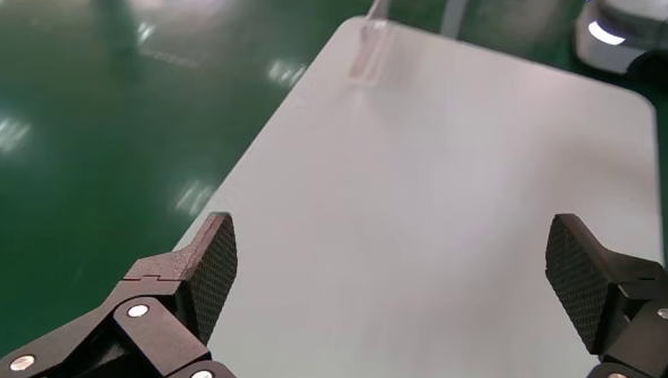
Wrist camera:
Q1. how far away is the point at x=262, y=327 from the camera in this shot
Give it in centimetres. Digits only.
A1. 53.9

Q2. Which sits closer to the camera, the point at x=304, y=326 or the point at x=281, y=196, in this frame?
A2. point at x=304, y=326

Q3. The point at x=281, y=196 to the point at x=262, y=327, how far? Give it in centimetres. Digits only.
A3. 18.0

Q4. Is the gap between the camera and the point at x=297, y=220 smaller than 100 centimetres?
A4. Yes.

